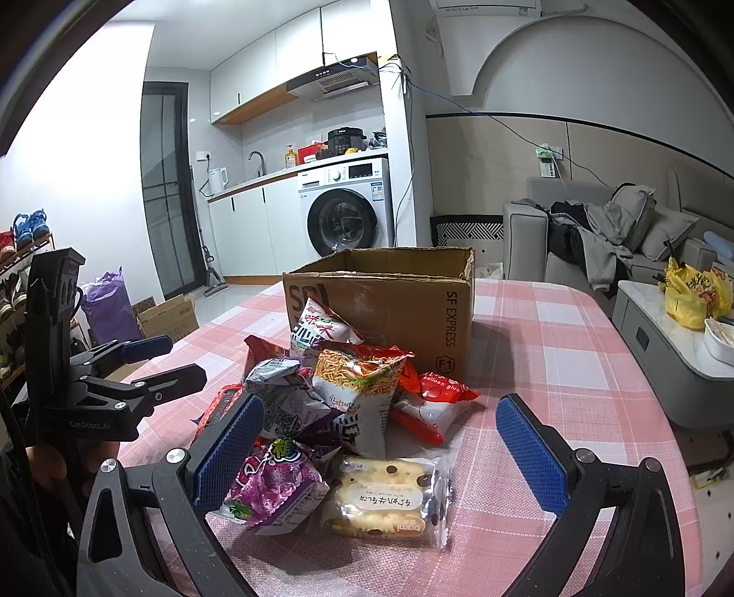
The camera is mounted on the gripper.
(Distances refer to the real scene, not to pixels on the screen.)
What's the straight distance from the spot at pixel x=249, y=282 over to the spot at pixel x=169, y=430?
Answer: 2.80 m.
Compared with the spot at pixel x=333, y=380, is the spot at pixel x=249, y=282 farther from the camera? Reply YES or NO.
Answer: YES.
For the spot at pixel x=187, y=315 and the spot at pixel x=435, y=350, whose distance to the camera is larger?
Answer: The spot at pixel x=187, y=315.
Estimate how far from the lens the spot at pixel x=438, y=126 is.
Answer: 1.97 m.
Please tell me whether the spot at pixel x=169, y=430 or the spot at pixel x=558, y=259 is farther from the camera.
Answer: The spot at pixel x=558, y=259.
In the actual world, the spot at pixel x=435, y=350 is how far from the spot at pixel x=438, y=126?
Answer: 2.40 m.
